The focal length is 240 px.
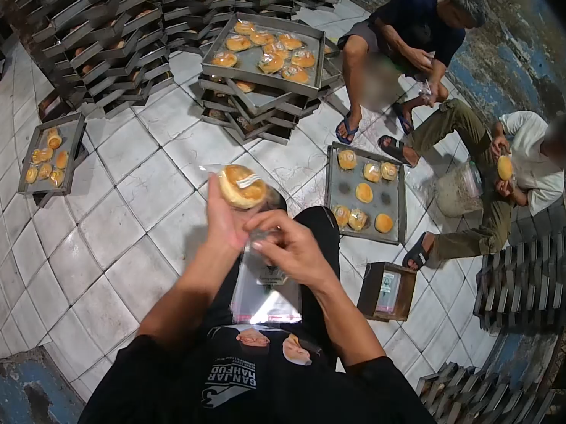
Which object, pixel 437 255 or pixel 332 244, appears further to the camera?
pixel 437 255

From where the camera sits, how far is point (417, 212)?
3.996ft

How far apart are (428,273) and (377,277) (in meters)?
0.48

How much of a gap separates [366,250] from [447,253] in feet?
1.48

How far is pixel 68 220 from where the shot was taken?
80.3cm

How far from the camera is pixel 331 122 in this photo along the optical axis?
1.21 metres

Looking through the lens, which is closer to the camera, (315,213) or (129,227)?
(315,213)

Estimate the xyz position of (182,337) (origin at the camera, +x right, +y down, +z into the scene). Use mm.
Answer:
(-156, 203, 311)

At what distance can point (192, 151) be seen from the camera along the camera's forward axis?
103.3 cm

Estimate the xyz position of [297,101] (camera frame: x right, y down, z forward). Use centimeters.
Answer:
(6.8, -44.9, 88.2)

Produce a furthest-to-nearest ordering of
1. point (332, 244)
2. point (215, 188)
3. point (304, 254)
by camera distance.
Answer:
point (332, 244) → point (215, 188) → point (304, 254)

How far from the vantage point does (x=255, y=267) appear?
46.1cm

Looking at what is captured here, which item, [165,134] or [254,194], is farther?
[165,134]

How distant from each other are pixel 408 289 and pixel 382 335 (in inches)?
10.97

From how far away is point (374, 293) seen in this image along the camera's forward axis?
0.90 m

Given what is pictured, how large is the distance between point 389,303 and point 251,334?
848 millimetres

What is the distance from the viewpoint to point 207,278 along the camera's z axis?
34.3cm

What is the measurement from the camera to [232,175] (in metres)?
0.41

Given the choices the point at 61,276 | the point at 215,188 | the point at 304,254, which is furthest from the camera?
the point at 61,276

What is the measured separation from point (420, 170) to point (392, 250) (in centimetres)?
61.6

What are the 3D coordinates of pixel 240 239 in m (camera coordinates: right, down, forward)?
(-0.068, 0.044, 0.371)

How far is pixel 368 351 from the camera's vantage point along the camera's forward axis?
1.101 ft

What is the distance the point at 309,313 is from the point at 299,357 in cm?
15.8
